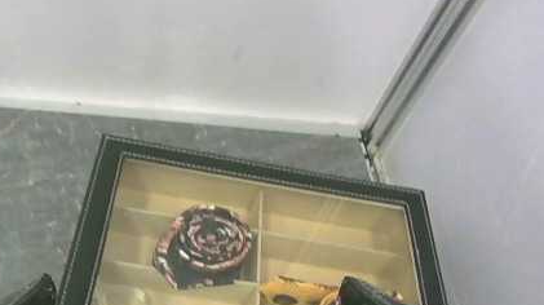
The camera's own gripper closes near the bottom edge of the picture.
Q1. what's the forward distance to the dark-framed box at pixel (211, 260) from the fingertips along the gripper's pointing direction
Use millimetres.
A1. 183

